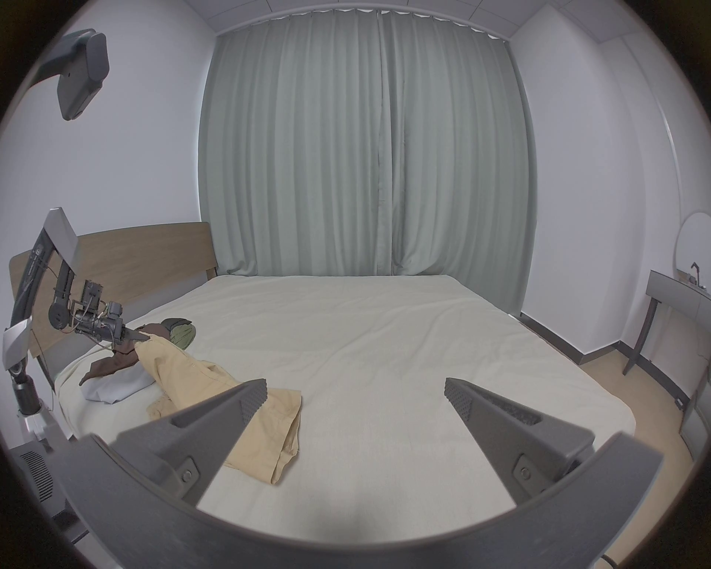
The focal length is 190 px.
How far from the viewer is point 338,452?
28.0 centimetres

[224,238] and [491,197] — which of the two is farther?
[224,238]

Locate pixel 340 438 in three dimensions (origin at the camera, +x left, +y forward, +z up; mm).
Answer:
(28, 308, -294)

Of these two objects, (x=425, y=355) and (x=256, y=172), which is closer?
(x=425, y=355)

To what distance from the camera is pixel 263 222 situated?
4.532 feet

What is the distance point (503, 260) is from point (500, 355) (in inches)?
47.98

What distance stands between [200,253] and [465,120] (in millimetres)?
2292

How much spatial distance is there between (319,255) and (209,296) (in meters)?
0.825

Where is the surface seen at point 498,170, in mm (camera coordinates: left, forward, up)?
(-1130, 1151, 895)

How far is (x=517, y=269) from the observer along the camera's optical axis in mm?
1352

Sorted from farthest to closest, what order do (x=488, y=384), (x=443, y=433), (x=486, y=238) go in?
(x=486, y=238) → (x=488, y=384) → (x=443, y=433)

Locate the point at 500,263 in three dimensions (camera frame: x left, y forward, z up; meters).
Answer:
(-1.212, 1.361, 0.175)

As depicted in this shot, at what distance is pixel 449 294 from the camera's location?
1.052 m

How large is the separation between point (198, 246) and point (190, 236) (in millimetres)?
104

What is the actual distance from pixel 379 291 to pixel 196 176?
68.85 inches

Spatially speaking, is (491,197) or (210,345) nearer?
(210,345)

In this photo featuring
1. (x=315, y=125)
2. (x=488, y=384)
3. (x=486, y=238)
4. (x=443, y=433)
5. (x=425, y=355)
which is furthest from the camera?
(x=486, y=238)

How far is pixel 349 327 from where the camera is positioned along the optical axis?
0.723 m

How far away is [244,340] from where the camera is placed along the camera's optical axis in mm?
619

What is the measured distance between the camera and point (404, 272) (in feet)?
4.742

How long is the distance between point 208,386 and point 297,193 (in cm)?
134.7

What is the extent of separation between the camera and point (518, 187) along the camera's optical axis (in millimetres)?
1154

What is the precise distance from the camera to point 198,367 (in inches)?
14.33
